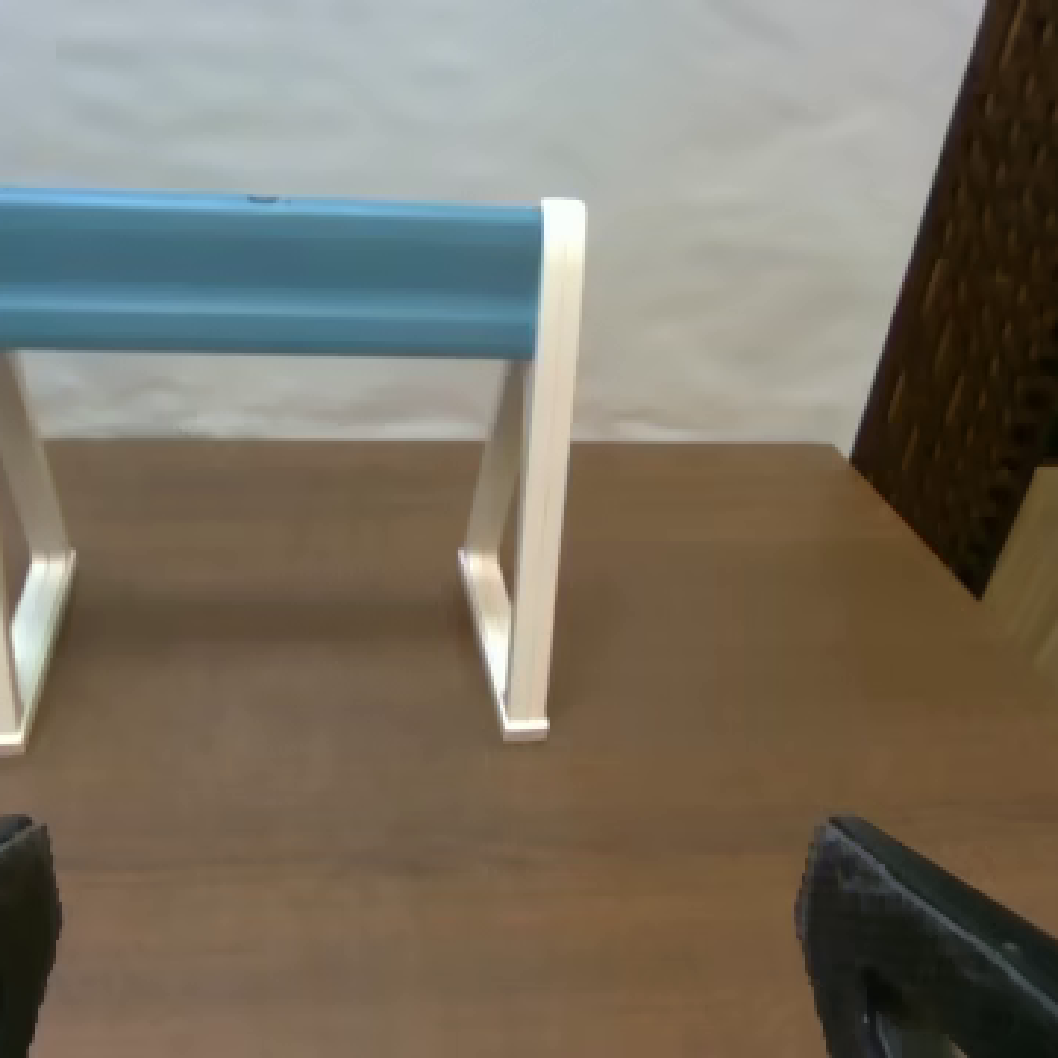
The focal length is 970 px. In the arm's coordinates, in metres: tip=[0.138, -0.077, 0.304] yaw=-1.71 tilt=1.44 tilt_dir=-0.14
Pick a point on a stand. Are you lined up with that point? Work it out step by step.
Stand: pixel (251, 271)
Going straight down, the gripper lands: below the image
Gap right in the image ≈ -0.083 m
Gap up in the image ≈ 0.365 m
Image right, in the arm's axes = (cos(yaw), sin(yaw)) = (cos(-1.71), sin(-1.71)) = (-0.139, -0.990)
Image up, in the arm's axes = (-sin(yaw), cos(yaw)) = (0.990, -0.139)
Move = gap right * image right + gap up * image up = -0.083 * (-0.139, -0.990) + 0.365 * (0.990, -0.139) = (0.373, 0.031) m
Goal = tip + move = (0.138, -0.077) + (0.373, 0.031) = (0.511, -0.046) m
Length of the move = sqrt(0.373^2 + 0.031^2) = 0.374 m
Lined up (within 0.02 m)? 0.374 >= 0.02, so no
